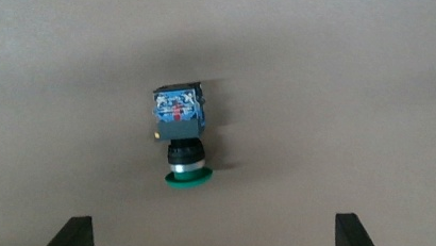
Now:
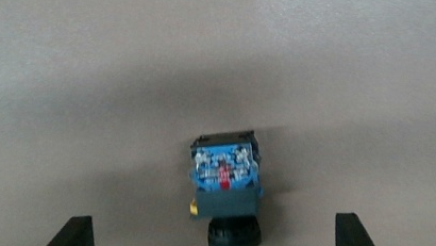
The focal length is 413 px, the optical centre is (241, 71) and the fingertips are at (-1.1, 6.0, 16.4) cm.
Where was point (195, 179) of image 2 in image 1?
[156, 114]
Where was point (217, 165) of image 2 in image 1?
[171, 104]
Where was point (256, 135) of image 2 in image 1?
[202, 85]
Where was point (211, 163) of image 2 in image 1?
[167, 103]
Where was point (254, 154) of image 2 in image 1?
[198, 97]
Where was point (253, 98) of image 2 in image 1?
[200, 59]
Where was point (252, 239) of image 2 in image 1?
[197, 153]
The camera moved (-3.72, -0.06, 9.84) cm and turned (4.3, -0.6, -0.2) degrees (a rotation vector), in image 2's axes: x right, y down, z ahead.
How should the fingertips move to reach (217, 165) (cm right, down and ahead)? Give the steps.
Match in image 1: (171, 104)
Lens distortion: small
Without the rotation = (171, 104) rotated by (-4.3, 0.6, 0.2) degrees = (175, 135)
Disparity in x = 175 - 217 = -42 px
Pixels from centre = 175 - 241 = -66 px
Depth = (focal length * move right - pixels from centre * move ahead) / disparity = (413 * (-3.72) - (-66) * 9.84) / (-42) = (-1536.36 - (-649.44)) / (-42) = -886.92 / (-42) = 21.1 cm
Right of the camera = (x - centre x) * depth / focal length = (217 - 241) * 21.1 / 413 = -1.2 cm
Down from the camera = (y - centre y) * depth / focal length = (165 - 71) * 21.1 / 413 = 4.8 cm
From the fingertips = (right, down, depth) - fingertips = (-1.2, 4.8, 21.1) - (-1.1, 6.0, 16.4) = (-0.1, -1.2, 4.7) cm
Would the fingertips close on that exact spot? no
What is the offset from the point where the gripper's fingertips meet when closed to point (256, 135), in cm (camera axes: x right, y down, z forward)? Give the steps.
Match in image 1: (202, 85)
Lens distortion: small
Without the rotation = (202, 85) rotated by (-4.3, 0.6, 0.2) degrees = (206, 116)
Disparity in x = 206 - 256 = -50 px
Pixels from centre = 206 - 241 = -35 px
Depth = (focal length * move right - pixels from centre * move ahead) / disparity = (413 * (-3.72) - (-35) * 9.84) / (-50) = (-1536.36 - (-344.4)) / (-50) = -1191.96 / (-50) = 23.8 cm
Right of the camera = (x - centre x) * depth / focal length = (256 - 241) * 23.8 / 413 = 0.9 cm
Down from the camera = (y - centre y) * depth / focal length = (135 - 71) * 23.8 / 413 = 3.7 cm
From the fingertips = (right, down, depth) - fingertips = (0.9, 3.7, 23.8) - (-1.1, 6.0, 16.4) = (2.0, -2.3, 7.4) cm
Would the fingertips close on that exact spot? no
